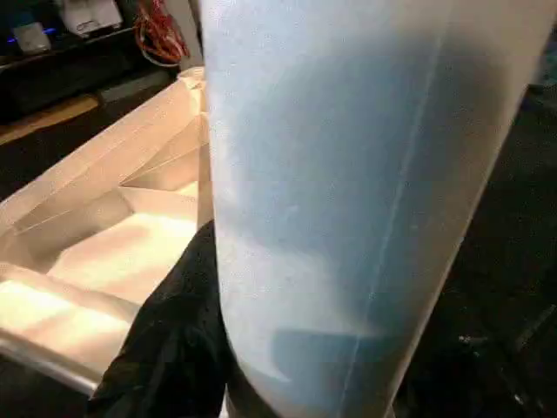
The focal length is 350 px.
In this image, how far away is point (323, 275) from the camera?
5.4 centimetres

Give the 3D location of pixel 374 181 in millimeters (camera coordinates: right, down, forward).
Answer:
(13, -4, 46)

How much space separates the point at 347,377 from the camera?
65 mm

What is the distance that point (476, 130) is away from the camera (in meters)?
0.044

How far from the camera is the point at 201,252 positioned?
0.079 meters

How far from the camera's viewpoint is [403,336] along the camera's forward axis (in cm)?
6.3

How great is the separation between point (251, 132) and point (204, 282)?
37mm

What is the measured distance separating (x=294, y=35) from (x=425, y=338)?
0.199ft

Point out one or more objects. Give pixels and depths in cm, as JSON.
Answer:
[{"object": "leg", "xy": [347, 199], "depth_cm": 4.8}]

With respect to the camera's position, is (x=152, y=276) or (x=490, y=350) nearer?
(x=490, y=350)

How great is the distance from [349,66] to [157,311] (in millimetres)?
54

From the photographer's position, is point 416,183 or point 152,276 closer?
point 416,183

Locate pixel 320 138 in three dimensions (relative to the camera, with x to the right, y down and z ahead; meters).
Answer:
(0.005, -0.010, 0.045)

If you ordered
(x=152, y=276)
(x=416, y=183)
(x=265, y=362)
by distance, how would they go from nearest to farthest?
(x=416, y=183) < (x=265, y=362) < (x=152, y=276)

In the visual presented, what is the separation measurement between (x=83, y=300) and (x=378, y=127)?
295 millimetres

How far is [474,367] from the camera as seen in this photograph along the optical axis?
0.061 metres

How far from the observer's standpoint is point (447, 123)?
43 millimetres

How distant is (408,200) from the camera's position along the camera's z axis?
4.7 cm
